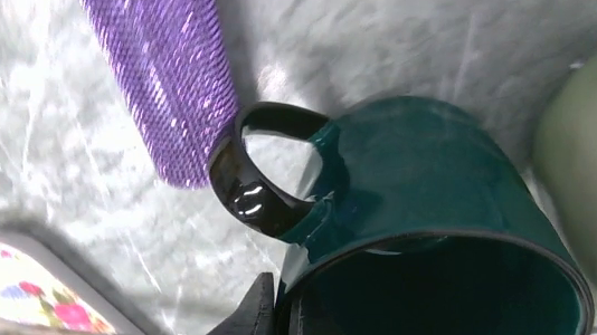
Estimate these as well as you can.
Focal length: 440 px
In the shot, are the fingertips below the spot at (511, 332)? No
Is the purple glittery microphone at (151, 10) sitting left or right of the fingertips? Left
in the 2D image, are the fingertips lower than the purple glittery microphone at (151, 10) Yes
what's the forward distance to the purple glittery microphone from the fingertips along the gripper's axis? 5 centimeters
